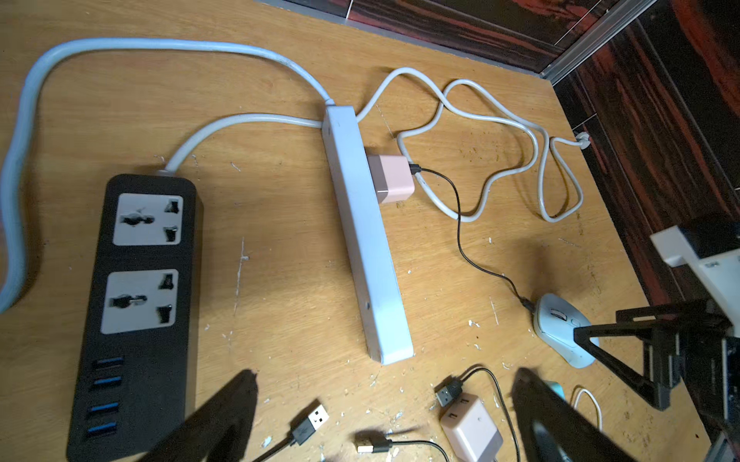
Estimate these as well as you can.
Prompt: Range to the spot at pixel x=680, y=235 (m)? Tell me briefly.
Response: Maybe 0.222 metres.

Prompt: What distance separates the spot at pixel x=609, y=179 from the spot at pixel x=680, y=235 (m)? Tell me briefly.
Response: Around 0.403 metres, point to point.

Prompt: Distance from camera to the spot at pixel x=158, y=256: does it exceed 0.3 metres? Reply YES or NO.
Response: NO

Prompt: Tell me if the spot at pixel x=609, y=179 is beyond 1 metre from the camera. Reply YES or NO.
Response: NO

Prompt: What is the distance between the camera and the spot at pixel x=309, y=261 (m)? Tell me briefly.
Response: 0.238 metres or so.

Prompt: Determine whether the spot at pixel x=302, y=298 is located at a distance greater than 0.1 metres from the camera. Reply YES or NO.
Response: YES

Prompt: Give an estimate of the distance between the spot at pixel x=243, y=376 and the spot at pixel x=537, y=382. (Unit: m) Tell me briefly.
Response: About 0.096 metres apart.

